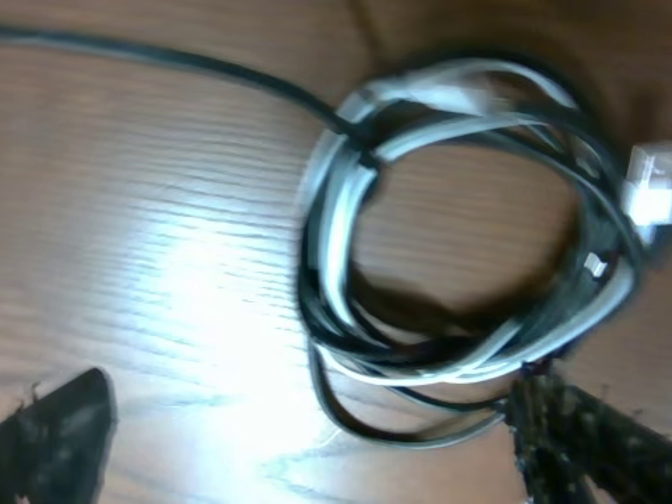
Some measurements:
the point at (x=10, y=335) z-depth:
20.0 centimeters.
the point at (x=196, y=273) vs the point at (x=259, y=56) farther:
The point at (x=196, y=273).
distance camera to the point at (x=245, y=265):
18.9 centimeters.
the point at (x=30, y=462) depth from viewpoint:
7.0 centimeters.
